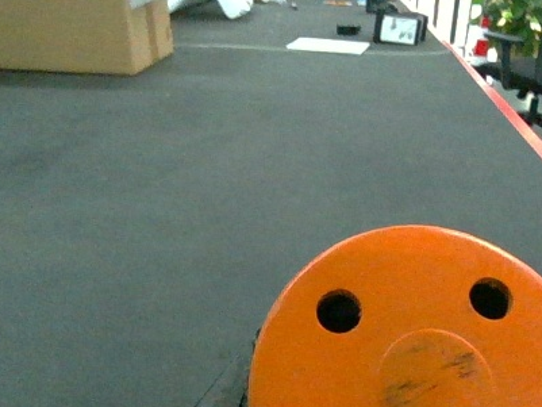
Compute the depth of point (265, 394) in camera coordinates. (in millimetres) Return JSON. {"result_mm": 69}
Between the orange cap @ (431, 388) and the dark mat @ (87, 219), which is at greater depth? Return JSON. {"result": "dark mat"}
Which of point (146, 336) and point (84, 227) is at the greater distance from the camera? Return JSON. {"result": "point (84, 227)"}
